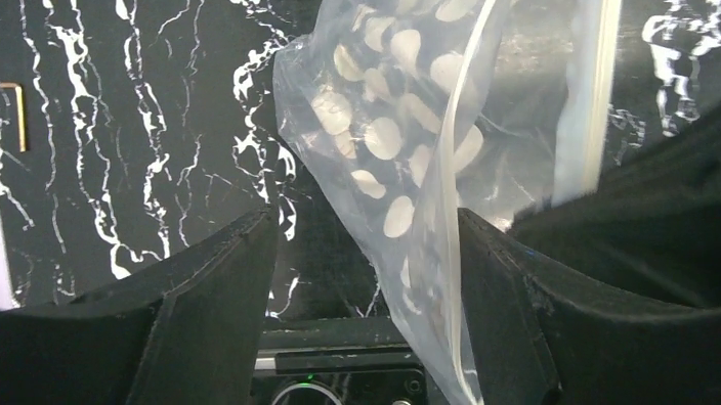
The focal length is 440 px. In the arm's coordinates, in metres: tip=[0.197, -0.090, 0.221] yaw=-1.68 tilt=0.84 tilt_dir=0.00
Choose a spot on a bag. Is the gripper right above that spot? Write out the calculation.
Bag: pixel (400, 116)
Where the gripper would land: (395, 174)
Offset right in the picture ≈ 0.004 m
Offset up in the picture ≈ 0.046 m
Picture right, in the arm's axes = (cos(yaw), sin(yaw)) = (cos(-1.68), sin(-1.68)) = (-0.109, -0.994)
Picture up, in the arm's axes = (-sin(yaw), cos(yaw)) = (0.994, -0.109)
Move = offset right · picture right + offset up · picture up = 0.004 · (-0.109, -0.994) + 0.046 · (0.994, -0.109) = (0.045, -0.009) m
New position = tip + move = (0.197, -0.090) + (0.045, -0.009) = (0.242, -0.099) m
Length of the move = √(0.045² + (-0.009)²) = 0.046 m
Lined up (within 0.02 m)? 0.046 ≥ 0.02, so no
